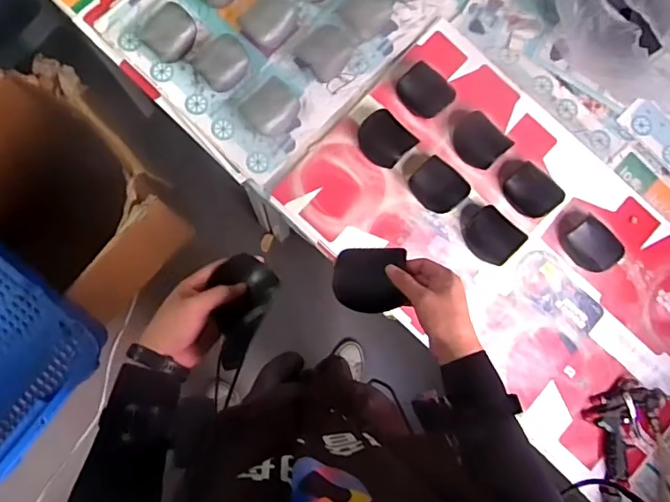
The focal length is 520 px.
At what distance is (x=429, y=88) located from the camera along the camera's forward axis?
0.92 metres

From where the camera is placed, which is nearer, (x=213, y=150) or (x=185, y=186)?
(x=213, y=150)

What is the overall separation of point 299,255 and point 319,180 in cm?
74.4

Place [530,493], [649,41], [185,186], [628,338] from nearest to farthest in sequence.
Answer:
[530,493] → [649,41] → [628,338] → [185,186]

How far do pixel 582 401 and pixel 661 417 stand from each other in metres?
0.14

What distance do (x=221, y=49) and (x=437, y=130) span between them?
0.41 meters

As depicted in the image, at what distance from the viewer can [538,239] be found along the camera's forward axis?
0.93 metres

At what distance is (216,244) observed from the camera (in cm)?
170.0

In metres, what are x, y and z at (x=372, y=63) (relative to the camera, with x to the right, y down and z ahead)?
(0.068, -0.342, 0.946)

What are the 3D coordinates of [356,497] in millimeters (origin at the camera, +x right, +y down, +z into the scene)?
(17, 188, 396)

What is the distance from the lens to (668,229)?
3.191 ft

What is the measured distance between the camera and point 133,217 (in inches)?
41.82

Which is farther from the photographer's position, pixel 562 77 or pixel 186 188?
pixel 186 188

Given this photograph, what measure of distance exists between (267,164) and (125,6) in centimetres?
38.4

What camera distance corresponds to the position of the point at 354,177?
91.8 centimetres

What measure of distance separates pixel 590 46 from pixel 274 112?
0.56 metres

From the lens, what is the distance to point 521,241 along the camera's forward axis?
924 millimetres

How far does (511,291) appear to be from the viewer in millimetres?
915

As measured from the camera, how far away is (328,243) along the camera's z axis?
35.39 inches

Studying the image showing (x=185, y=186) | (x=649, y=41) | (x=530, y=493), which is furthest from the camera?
(x=185, y=186)

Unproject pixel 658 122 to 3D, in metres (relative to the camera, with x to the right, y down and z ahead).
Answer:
(0.600, -0.239, 0.964)

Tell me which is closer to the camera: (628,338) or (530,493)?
(530,493)

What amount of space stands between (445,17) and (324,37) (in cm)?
23.5
